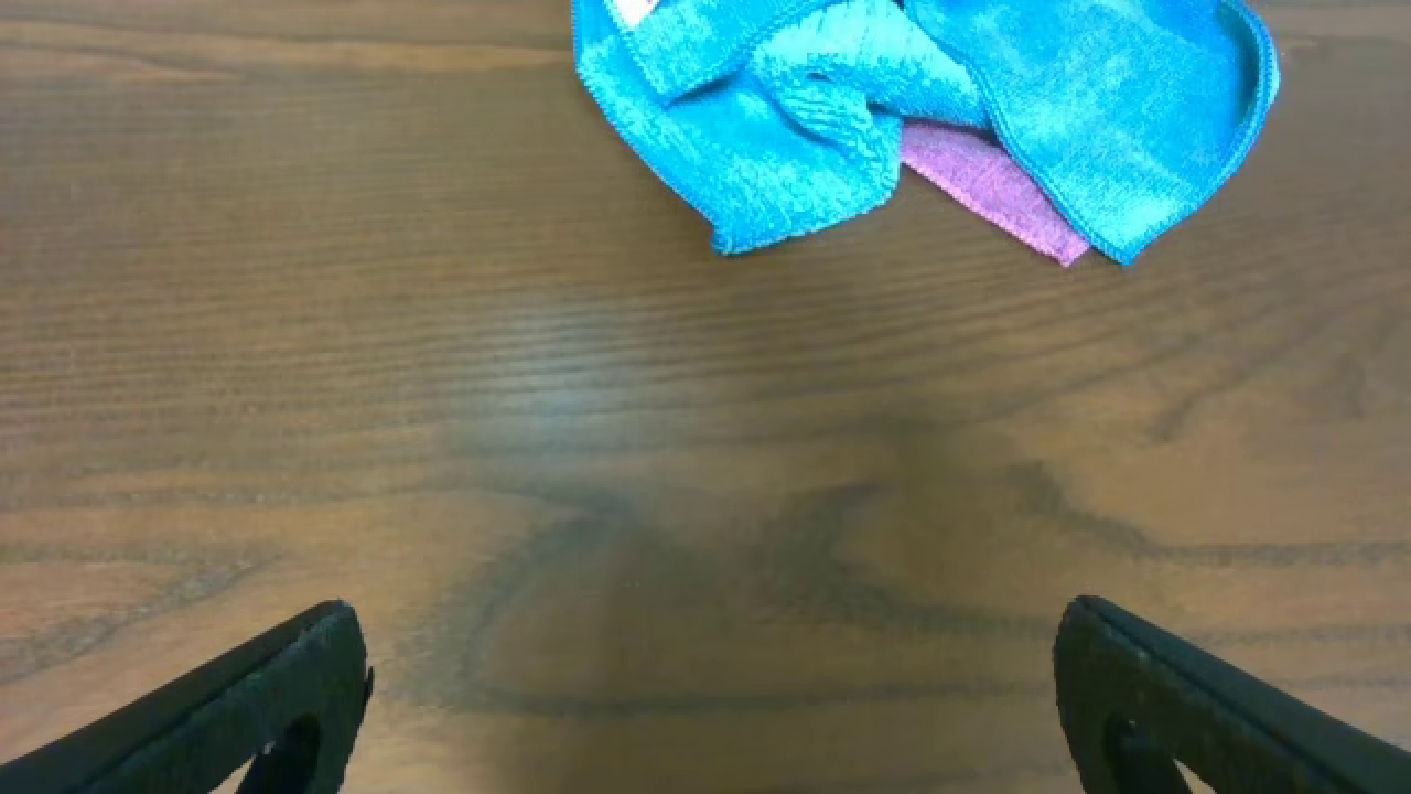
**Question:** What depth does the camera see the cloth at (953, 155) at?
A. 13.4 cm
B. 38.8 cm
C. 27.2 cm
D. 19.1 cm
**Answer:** C.

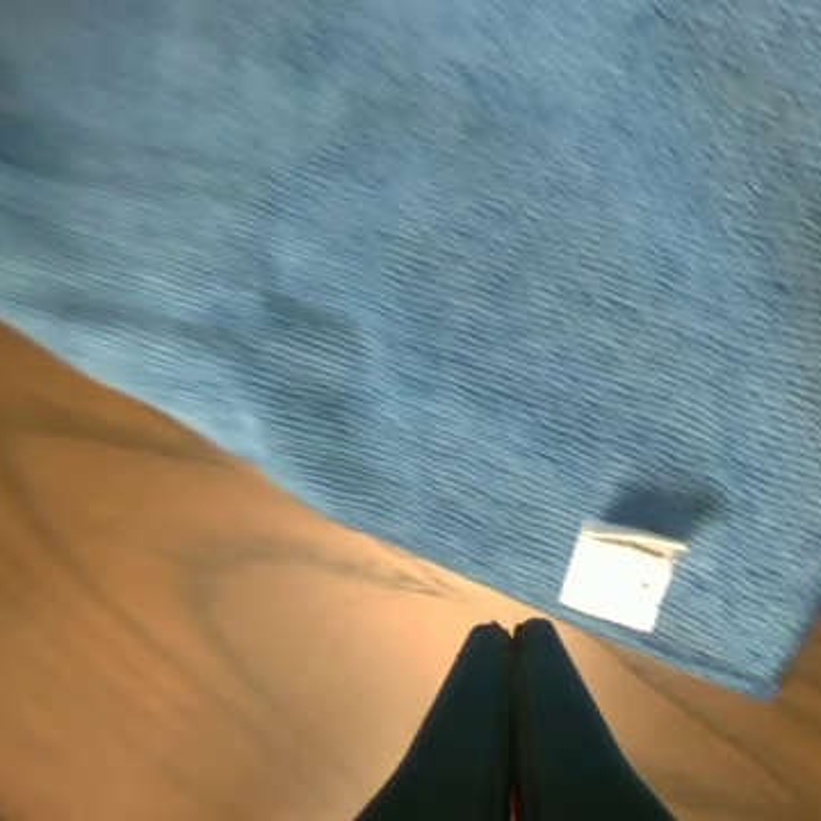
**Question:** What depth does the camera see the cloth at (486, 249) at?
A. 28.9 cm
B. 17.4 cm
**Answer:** B.

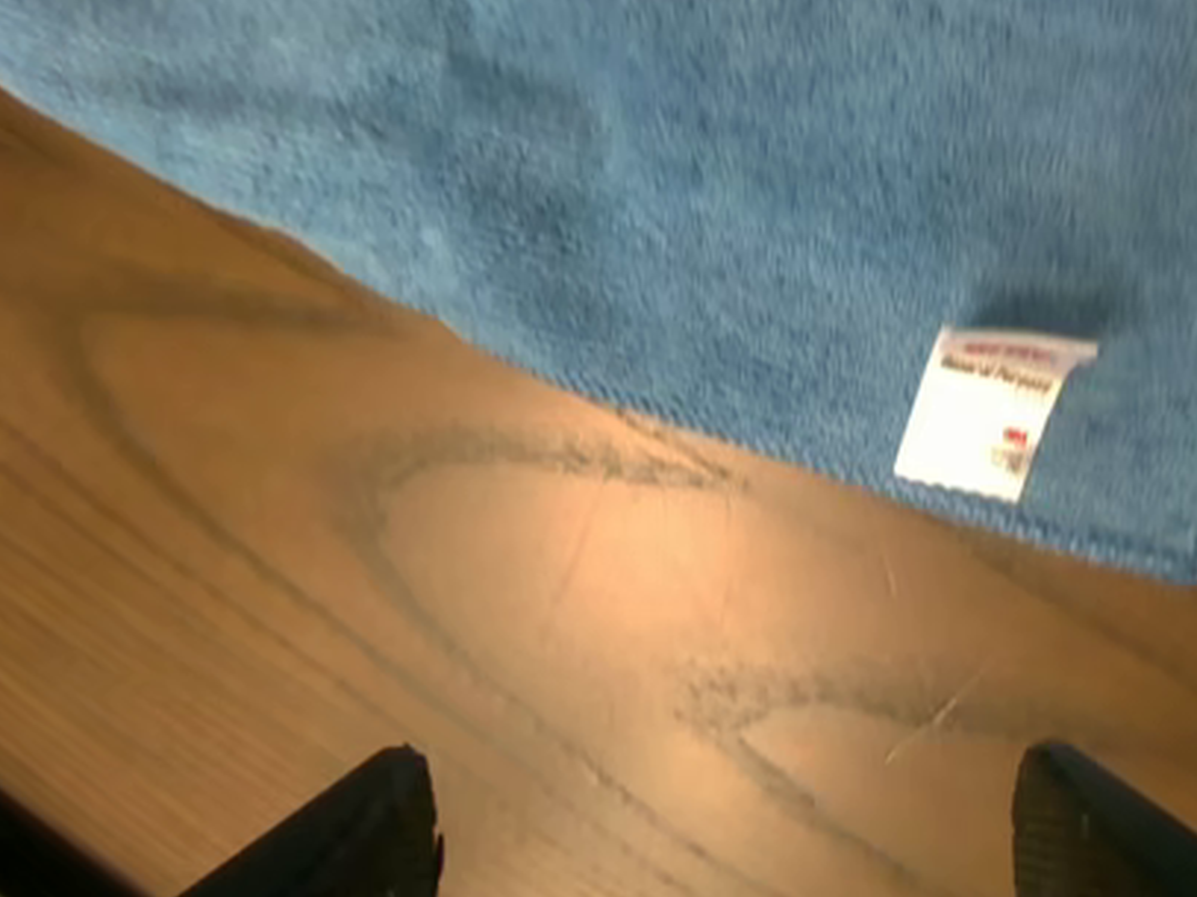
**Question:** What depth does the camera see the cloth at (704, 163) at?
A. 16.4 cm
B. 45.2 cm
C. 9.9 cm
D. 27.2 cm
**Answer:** A.

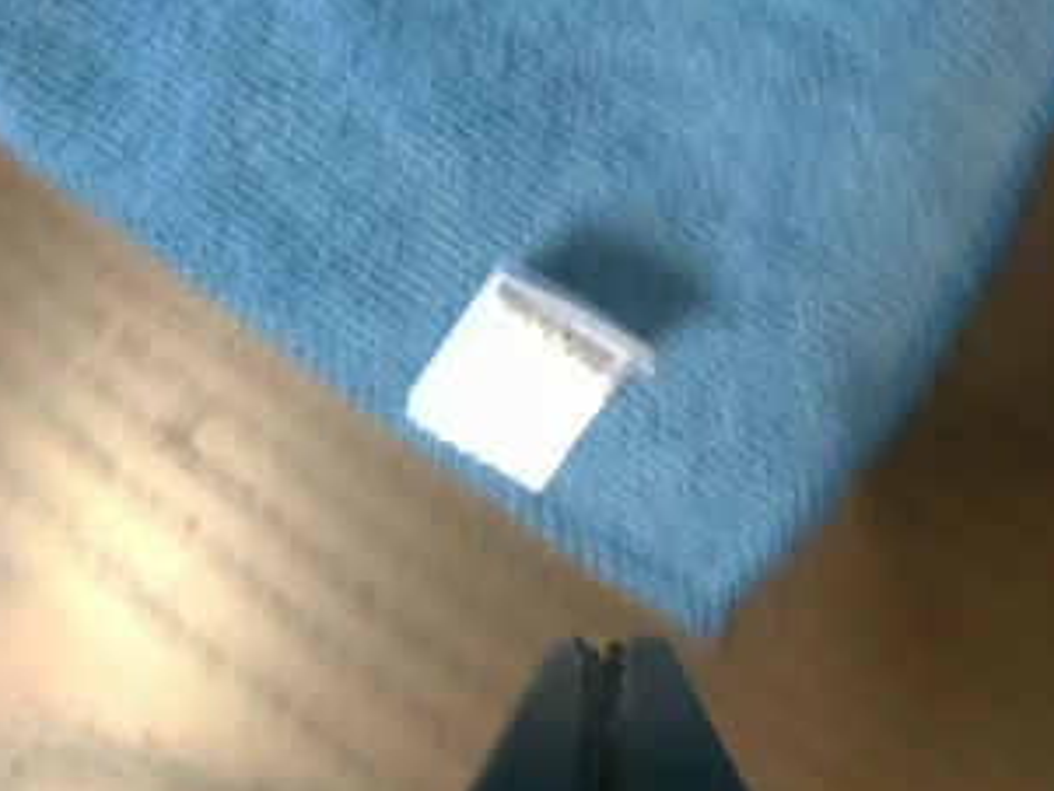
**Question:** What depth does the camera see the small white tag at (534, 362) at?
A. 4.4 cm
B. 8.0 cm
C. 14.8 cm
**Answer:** C.

